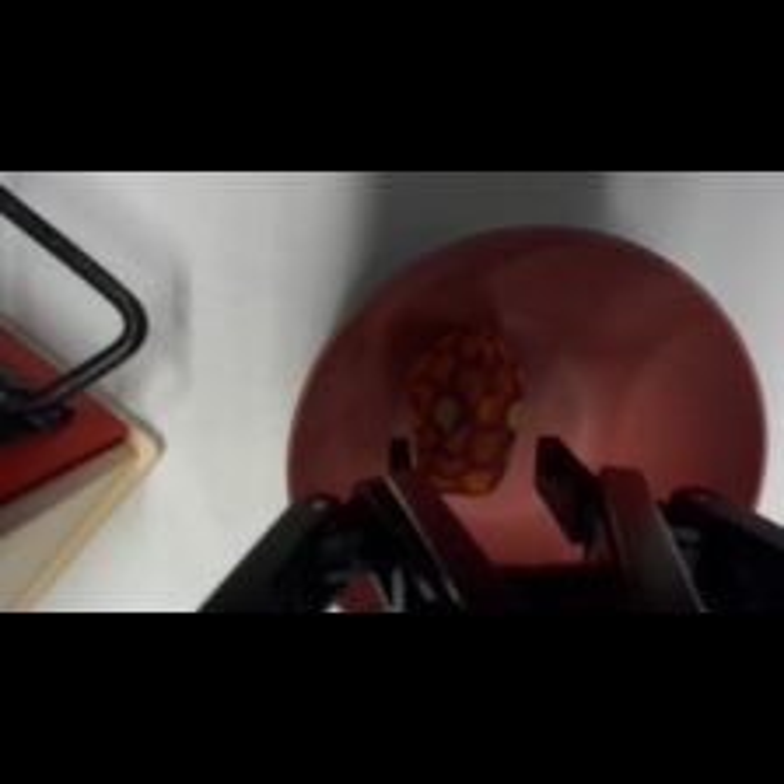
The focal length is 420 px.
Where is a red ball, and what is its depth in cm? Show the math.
Position in the image: (467, 407)
Edges: (465, 330), (465, 491)
Size in the image = 491 - 330 = 161 px
Actual size ≈ 6.2 cm
Distance from the camera = focal length * actual size / size in the image = 420 * 6.2 / 161 = 16.2 cm
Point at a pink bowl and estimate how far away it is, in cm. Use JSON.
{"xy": [631, 334], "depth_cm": 17.9}
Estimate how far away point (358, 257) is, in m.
0.20
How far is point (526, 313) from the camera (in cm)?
19.3
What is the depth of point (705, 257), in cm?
19.9
